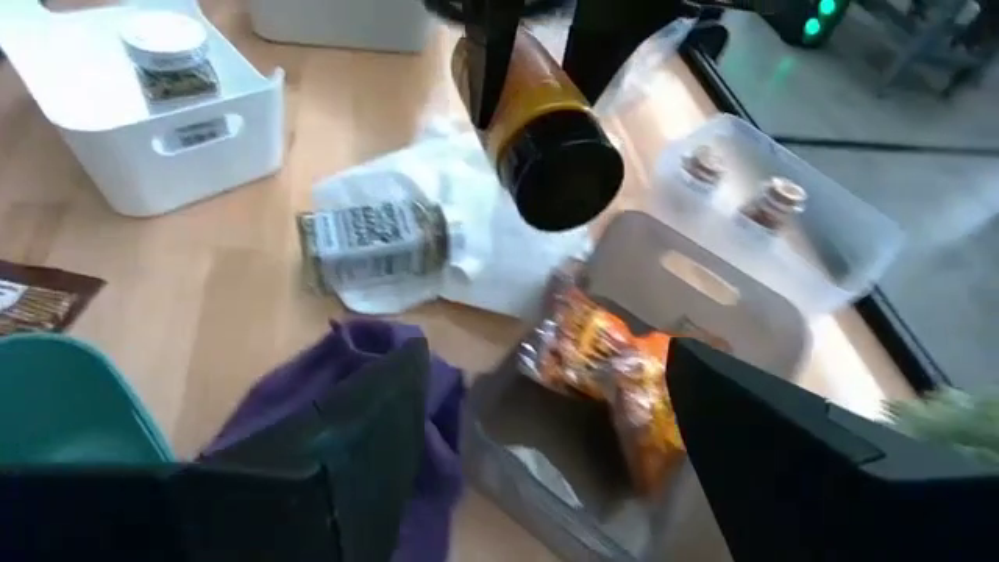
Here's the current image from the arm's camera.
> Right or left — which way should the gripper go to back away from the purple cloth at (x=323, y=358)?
Right
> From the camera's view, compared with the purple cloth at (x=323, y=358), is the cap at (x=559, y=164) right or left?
Right
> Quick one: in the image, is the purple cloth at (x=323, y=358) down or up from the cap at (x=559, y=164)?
Down
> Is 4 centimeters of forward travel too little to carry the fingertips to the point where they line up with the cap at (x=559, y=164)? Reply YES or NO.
YES
